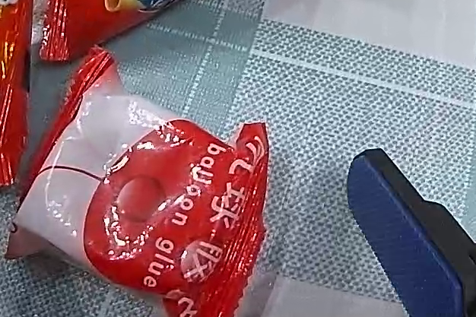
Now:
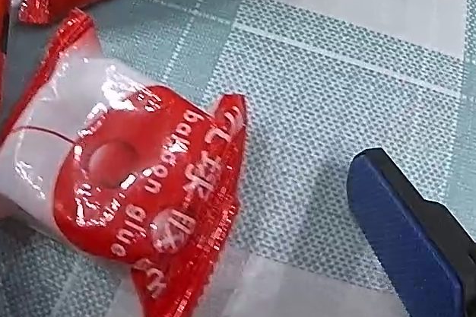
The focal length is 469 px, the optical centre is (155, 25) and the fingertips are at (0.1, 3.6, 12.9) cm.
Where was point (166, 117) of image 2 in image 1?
[189, 151]
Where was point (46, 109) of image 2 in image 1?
[72, 148]
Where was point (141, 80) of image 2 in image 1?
[163, 114]
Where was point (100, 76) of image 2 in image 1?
[123, 112]
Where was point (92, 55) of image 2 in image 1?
[114, 92]
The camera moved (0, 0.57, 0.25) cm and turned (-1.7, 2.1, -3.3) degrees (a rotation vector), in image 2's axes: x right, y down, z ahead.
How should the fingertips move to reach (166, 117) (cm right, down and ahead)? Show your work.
In image 1: (189, 151)
Lens distortion: too large to triangulate
Depth by eye ~ 10.6 cm
Right of the camera = (x - centre x) * depth / focal length = (166 - 155) * 10.6 / 469 = 0.2 cm
Down from the camera = (y - centre y) * depth / focal length = (117 - 25) * 10.6 / 469 = 2.1 cm
Offset = (right, down, depth) - fingertips = (0.2, 2.1, 10.6) - (0.1, 3.6, 12.9) = (0.1, -1.5, -2.3) cm
If I closed now, would that point be between the fingertips? no
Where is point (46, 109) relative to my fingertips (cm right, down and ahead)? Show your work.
In image 1: (72, 148)
Lens distortion: too large to triangulate
Depth by eye ~ 11.2 cm
Right of the camera = (x - centre x) * depth / focal length = (46 - 155) * 11.2 / 469 = -2.6 cm
Down from the camera = (y - centre y) * depth / focal length = (109 - 25) * 11.2 / 469 = 2.0 cm
Offset = (right, down, depth) - fingertips = (-2.6, 2.0, 11.2) - (0.1, 3.6, 12.9) = (-2.7, -1.6, -1.7) cm
If I closed now, would that point be between the fingertips? no
